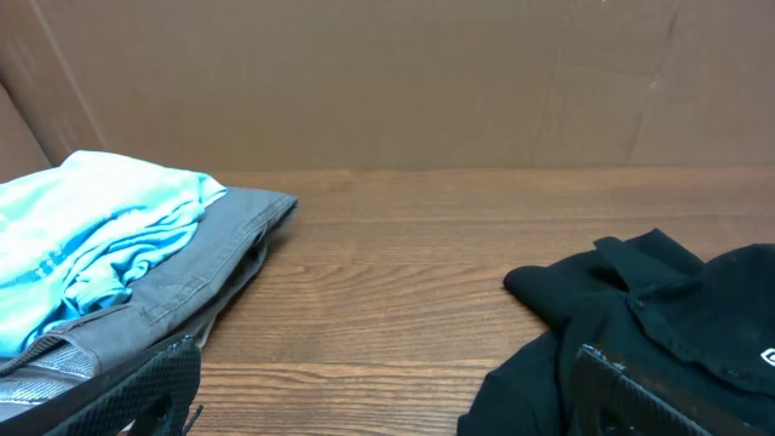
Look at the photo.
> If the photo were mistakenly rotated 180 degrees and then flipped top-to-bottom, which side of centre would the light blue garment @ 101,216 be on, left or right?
right
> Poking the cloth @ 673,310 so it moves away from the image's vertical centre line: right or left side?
left
